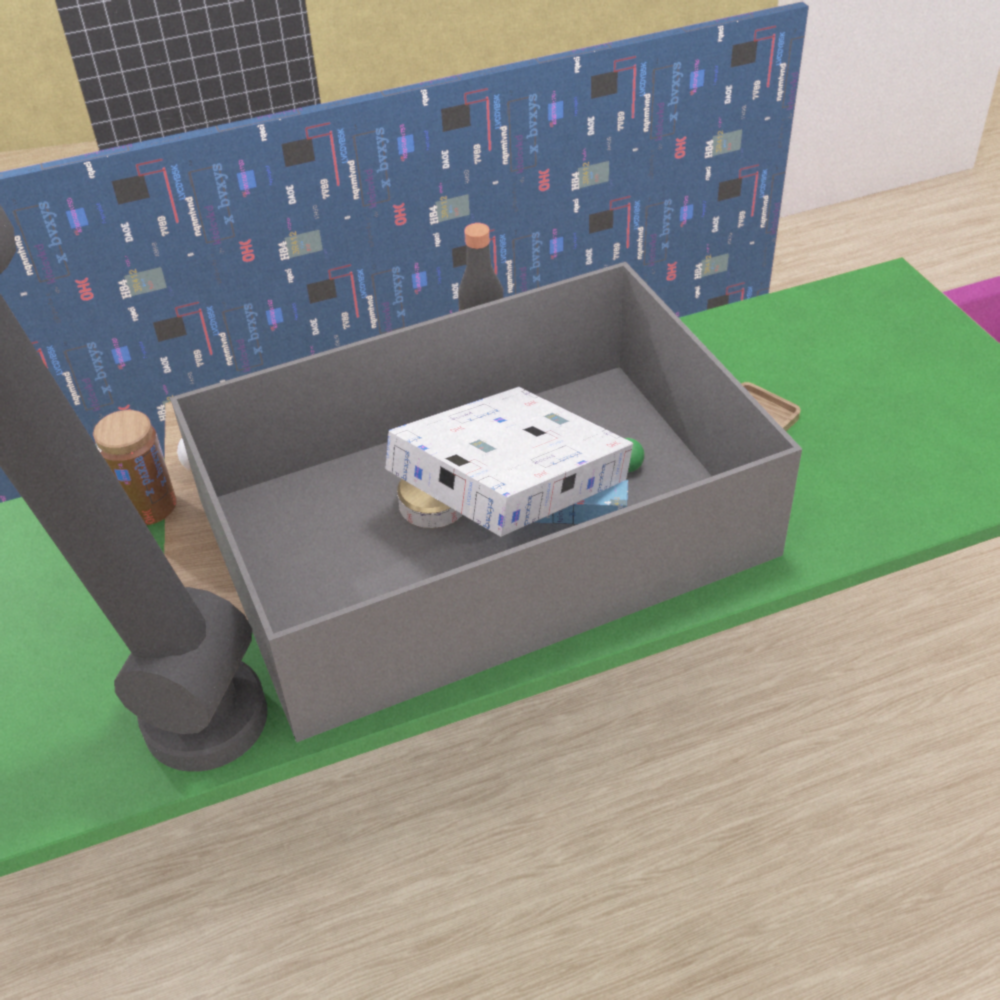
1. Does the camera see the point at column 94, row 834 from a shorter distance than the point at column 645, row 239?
yes
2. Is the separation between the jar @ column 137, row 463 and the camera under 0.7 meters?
no
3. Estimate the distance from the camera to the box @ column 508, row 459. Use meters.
approx. 1.39 meters
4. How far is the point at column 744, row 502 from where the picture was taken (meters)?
approx. 1.35 meters
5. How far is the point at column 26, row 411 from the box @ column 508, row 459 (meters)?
approx. 0.56 meters
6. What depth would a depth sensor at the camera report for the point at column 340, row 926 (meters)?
approx. 2.11 meters
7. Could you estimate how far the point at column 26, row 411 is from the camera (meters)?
approx. 1.00 meters
